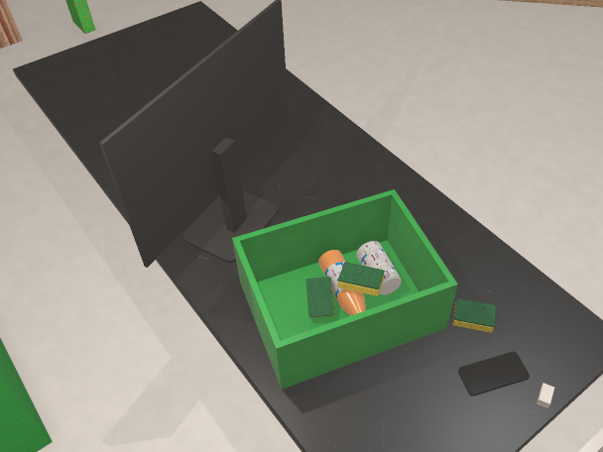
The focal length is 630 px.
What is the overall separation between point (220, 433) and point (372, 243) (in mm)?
922

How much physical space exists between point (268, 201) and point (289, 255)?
0.245 meters

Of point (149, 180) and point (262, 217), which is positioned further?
point (262, 217)

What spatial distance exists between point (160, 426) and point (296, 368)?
949 mm

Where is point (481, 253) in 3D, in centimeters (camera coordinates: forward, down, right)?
(155.6, 6.9, 45.4)

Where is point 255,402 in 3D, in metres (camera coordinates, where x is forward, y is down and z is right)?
(2.090, 0.588, -0.152)

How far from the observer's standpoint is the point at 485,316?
139.9 cm

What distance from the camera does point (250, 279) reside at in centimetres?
131.9

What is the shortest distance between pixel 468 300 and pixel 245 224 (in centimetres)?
59.7

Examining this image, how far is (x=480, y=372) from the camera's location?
52.43 inches

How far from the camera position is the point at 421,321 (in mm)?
1348

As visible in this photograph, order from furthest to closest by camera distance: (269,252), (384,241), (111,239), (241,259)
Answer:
(111,239), (384,241), (269,252), (241,259)

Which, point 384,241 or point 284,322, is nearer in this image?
point 284,322

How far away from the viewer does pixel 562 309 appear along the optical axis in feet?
4.712

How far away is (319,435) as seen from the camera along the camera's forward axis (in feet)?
4.150

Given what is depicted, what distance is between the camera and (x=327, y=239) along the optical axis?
150.1cm

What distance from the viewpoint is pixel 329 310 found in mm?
1418
